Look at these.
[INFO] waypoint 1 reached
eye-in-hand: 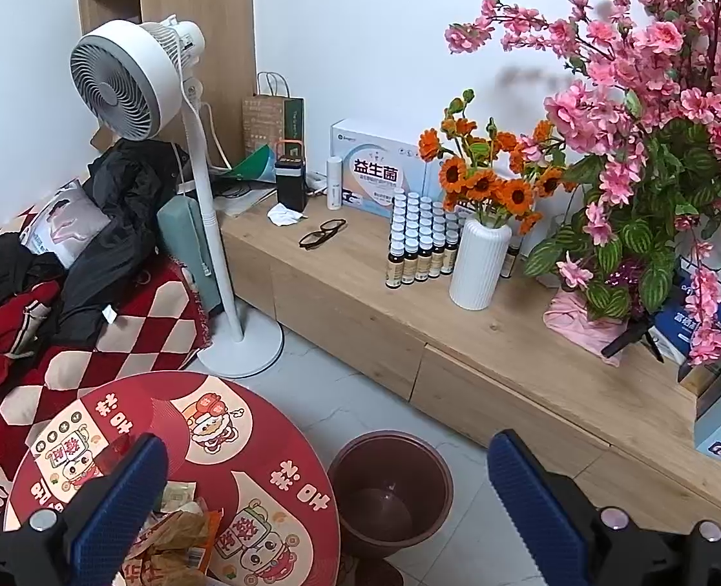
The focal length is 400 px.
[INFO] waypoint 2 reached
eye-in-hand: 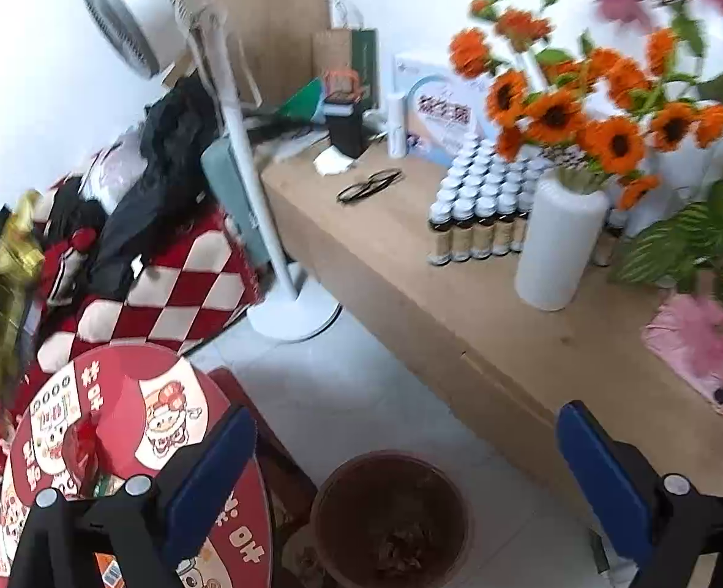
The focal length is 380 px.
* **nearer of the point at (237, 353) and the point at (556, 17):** point at (556, 17)
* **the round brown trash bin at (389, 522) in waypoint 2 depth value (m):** 0.680
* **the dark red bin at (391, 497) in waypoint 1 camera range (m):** 0.895
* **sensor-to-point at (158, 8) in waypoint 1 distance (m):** 0.762
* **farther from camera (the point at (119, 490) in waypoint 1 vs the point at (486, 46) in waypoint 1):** point at (486, 46) in waypoint 1
